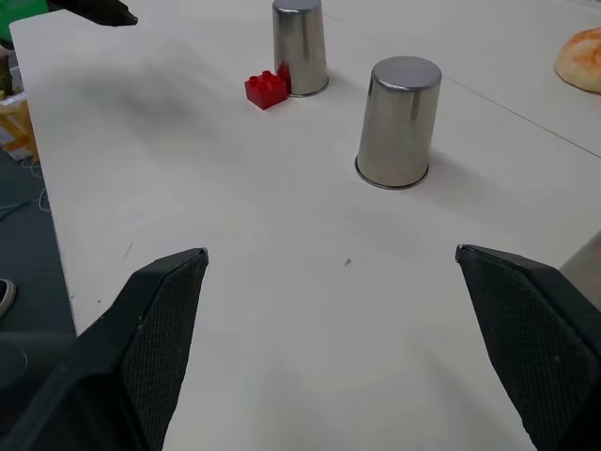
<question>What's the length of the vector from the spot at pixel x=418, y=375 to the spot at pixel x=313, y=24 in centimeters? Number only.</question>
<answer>29.9</answer>
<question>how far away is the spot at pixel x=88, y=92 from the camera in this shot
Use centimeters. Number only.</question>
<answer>40.5</answer>
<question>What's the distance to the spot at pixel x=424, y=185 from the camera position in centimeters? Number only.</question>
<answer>28.5</answer>
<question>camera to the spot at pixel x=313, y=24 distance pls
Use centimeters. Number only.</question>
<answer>33.1</answer>
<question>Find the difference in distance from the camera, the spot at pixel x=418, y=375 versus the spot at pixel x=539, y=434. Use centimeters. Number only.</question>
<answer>10.5</answer>
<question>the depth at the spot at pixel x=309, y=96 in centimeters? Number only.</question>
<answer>37.6</answer>
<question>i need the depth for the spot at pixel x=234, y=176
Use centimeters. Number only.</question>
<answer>30.3</answer>
